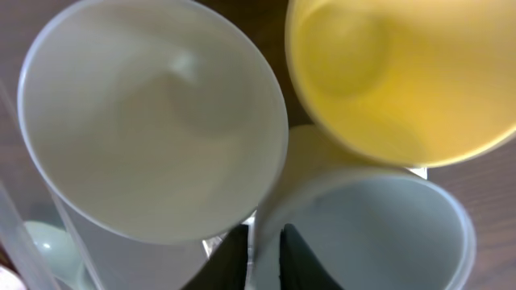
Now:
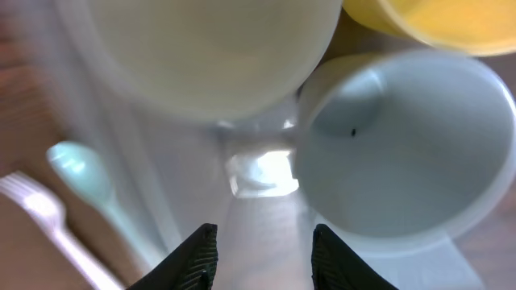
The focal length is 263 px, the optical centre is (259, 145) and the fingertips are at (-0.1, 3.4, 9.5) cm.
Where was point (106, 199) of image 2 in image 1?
[74, 274]
